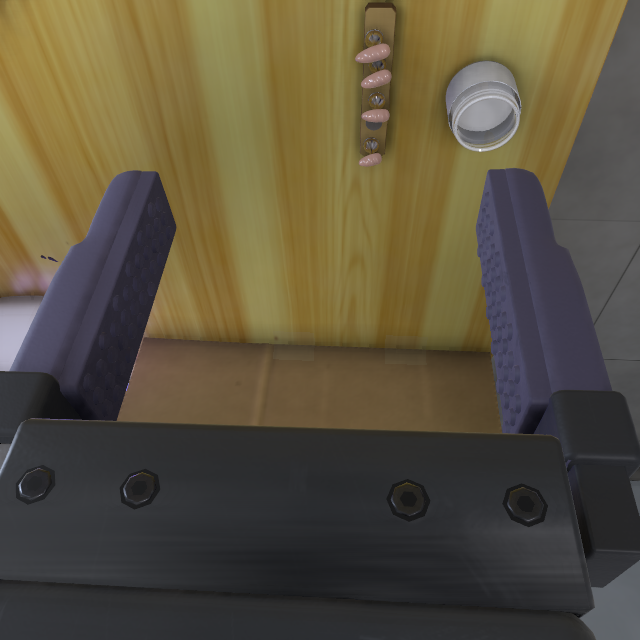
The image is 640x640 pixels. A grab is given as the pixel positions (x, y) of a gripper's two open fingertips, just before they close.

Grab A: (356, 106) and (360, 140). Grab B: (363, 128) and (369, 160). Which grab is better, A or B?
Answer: B

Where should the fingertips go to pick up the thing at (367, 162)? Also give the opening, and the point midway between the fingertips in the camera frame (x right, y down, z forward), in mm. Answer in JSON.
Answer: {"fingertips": [[367, 167], [373, 115]], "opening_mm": 46, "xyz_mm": [37, -133, 431]}

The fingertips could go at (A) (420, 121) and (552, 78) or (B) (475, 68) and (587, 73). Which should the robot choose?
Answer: A

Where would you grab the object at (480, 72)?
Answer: [[434, 114], [533, 83]]

